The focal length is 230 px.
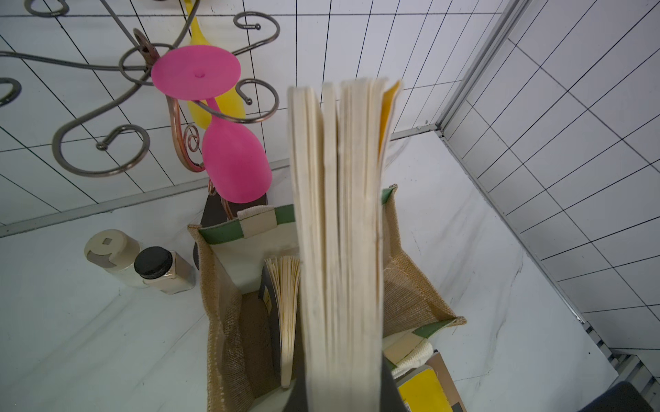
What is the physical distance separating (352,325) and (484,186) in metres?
0.787

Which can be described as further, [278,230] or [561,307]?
[561,307]

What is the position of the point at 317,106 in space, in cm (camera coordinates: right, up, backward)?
(-0.7, 2.7, -6.7)

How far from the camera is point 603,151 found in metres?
0.464

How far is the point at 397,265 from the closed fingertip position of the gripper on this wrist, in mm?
201

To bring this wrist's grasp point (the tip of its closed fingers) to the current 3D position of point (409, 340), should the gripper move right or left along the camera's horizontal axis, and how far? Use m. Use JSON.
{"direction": "right", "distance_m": 0.073}

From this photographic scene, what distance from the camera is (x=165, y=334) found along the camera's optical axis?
1.243 ft

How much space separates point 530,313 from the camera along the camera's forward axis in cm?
51.8

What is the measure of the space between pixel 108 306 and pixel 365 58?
624 mm

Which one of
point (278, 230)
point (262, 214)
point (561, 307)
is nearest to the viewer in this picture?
point (262, 214)

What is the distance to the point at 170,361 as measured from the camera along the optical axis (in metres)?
0.365

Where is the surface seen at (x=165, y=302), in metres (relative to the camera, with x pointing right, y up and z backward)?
(-0.305, -0.155, -0.401)

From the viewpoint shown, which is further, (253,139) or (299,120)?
(253,139)

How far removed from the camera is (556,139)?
0.530m

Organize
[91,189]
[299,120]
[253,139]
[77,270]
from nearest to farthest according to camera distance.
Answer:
[299,120], [253,139], [77,270], [91,189]

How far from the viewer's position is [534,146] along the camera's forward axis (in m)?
0.571

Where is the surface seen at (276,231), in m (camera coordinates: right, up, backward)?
(-0.076, -0.028, -0.273)

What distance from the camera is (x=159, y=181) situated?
49.1 centimetres

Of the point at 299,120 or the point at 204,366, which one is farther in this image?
the point at 204,366

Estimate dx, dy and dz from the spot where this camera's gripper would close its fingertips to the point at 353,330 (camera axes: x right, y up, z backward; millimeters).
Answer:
(3, 16, 27)

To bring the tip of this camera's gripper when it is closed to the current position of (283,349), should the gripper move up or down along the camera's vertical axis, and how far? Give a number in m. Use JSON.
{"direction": "down", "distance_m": 0.080}

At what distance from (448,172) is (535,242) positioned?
0.285 m

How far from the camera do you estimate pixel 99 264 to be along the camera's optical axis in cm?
32.2

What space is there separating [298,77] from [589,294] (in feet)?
2.635

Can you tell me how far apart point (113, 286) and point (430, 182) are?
0.713 metres

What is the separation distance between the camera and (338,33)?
1.346ft

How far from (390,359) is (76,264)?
58.2cm
